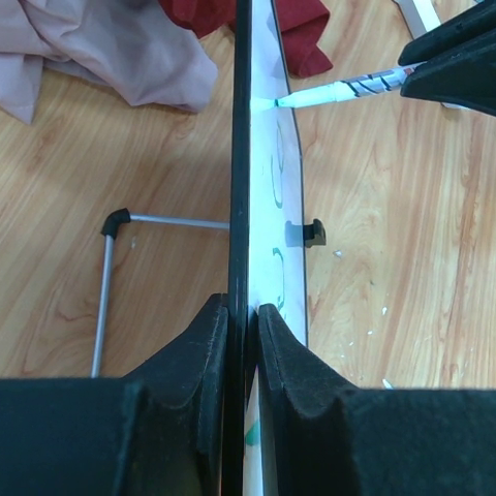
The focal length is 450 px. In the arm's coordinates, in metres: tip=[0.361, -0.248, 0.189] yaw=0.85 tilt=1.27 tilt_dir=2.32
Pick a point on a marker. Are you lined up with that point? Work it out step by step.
Marker: at (374, 83)
Where the gripper would land if lowered straight down: (165, 369)
Gap right in the picture: about 0.063 m
Gap up in the picture: about 0.115 m
Picture right, in the arm's axes = (cos(yaw), sin(yaw)) = (cos(0.85), sin(0.85)) = (0.660, 0.751)
Picture up, in the arm's axes = (-sin(yaw), cos(yaw)) = (-0.751, 0.660)
Move = gap right * picture right + gap up * picture up = 0.063 * (0.660, 0.751) + 0.115 * (-0.751, 0.660) = (-0.045, 0.123) m
New position = tip + move = (0.361, -0.248) + (-0.045, 0.123) = (0.316, -0.125) m
Distance to move = sqrt((-0.045)^2 + 0.123^2) = 0.131 m
Lined up (within 0.02 m)? 0.131 >= 0.02, so no
